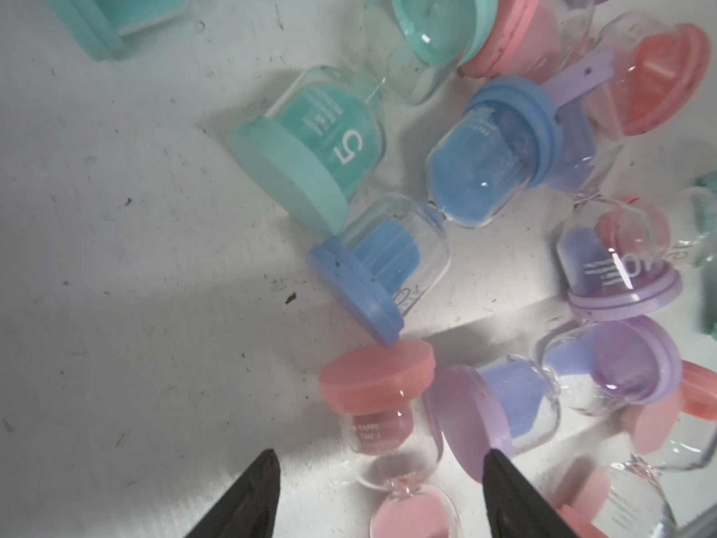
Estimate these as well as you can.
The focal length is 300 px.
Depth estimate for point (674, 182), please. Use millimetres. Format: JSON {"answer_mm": 193}
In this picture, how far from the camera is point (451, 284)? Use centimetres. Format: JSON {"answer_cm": 14.7}
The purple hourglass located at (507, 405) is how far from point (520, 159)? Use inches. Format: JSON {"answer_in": 3.5}
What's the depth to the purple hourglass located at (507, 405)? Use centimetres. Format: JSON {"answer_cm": 11.3}
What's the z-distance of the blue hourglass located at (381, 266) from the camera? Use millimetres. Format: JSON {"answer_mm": 105}
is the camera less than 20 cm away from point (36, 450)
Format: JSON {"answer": true}
